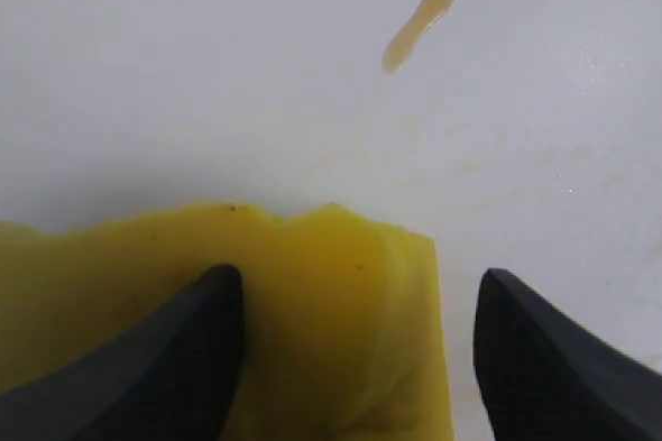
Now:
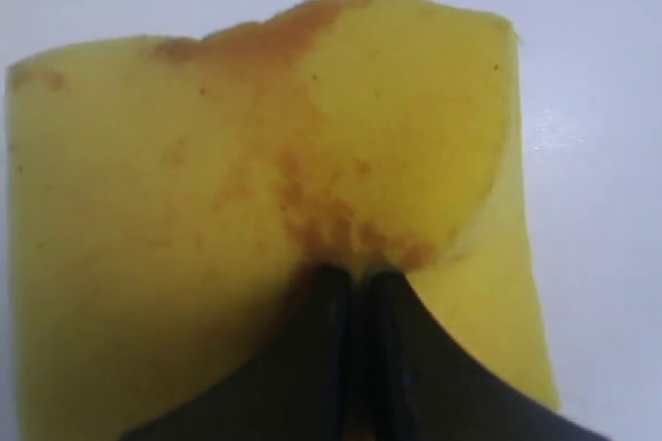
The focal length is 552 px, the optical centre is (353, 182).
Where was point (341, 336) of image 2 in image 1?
on the gripper
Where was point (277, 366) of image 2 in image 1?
on the gripper
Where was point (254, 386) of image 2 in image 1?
on the gripper
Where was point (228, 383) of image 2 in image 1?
on the gripper
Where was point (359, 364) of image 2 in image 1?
on the gripper
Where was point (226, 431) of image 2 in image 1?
on the gripper
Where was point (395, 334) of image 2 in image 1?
on the gripper
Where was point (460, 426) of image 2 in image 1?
on the gripper
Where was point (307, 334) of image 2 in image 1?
on the gripper
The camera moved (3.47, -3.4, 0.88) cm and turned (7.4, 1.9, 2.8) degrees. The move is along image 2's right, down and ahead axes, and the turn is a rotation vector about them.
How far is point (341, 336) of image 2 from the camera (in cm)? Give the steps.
Match in image 1: it moves with the camera, so can't triangulate
Estimated depth ≈ 8.8 cm
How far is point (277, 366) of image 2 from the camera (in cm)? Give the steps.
Match in image 1: it moves with the camera, so can't triangulate
Estimated depth ≈ 7.6 cm
